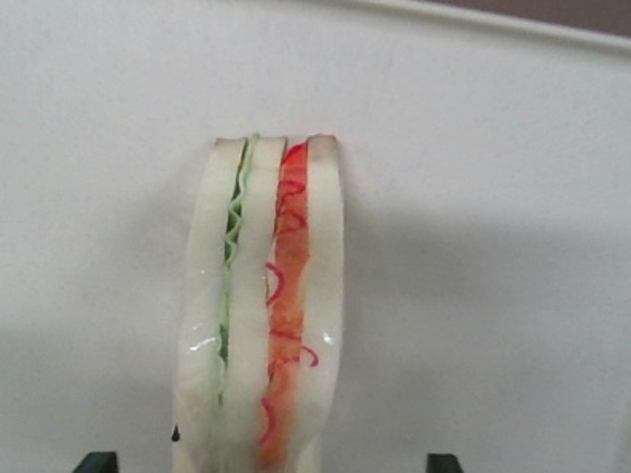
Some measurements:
What's the depth to the sandwich? In metres, please. Round it.
=> 0.17
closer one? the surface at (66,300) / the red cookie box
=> Not found.
